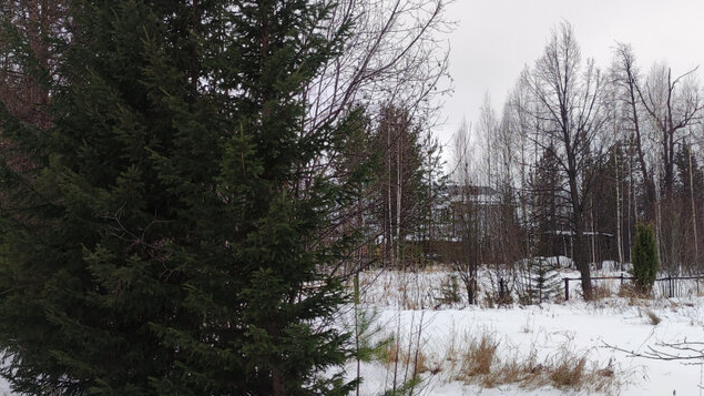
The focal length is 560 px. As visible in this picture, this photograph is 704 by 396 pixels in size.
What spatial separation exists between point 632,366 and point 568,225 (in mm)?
22594

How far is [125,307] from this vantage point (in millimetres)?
4643

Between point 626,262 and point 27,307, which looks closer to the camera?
point 27,307

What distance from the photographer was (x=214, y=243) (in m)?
4.43

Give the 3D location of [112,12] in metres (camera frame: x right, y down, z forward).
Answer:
(-2.23, -1.72, 5.03)

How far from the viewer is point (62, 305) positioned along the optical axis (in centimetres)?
477

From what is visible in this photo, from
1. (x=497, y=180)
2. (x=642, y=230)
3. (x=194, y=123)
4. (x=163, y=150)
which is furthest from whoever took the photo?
(x=497, y=180)

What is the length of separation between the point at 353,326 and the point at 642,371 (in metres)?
4.09

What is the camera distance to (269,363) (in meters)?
4.14

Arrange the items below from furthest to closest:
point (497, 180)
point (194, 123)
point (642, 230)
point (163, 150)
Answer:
point (497, 180) → point (642, 230) → point (163, 150) → point (194, 123)

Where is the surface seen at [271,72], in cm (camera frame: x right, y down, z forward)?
(-66, -101, 450)

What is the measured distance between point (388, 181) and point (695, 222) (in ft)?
77.2

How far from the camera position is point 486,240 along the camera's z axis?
17.7 m

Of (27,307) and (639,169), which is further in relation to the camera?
(639,169)

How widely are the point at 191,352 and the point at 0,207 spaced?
2778 millimetres

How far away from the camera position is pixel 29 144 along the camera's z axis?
5.19 m

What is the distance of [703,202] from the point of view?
31.7 meters

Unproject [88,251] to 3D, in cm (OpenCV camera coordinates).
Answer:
(-212, 43, 426)

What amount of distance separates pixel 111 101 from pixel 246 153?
5.21 feet

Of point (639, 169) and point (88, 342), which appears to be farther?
point (639, 169)

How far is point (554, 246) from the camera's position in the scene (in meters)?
37.3

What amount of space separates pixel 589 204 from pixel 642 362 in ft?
89.0

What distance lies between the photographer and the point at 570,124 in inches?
860
